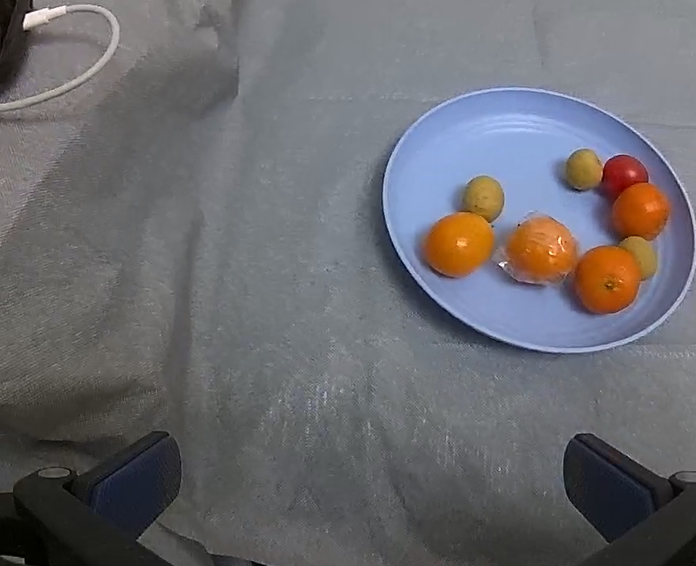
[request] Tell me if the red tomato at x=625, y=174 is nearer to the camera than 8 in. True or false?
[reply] False
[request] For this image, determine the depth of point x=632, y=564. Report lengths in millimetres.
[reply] About 65 mm from the camera.
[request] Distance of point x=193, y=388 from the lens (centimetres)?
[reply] Somewhere near 31.0 cm.
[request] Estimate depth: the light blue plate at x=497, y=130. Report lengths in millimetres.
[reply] It's 381 mm away.
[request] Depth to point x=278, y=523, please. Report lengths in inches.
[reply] 11.0 in.
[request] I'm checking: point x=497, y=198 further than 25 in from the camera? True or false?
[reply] False
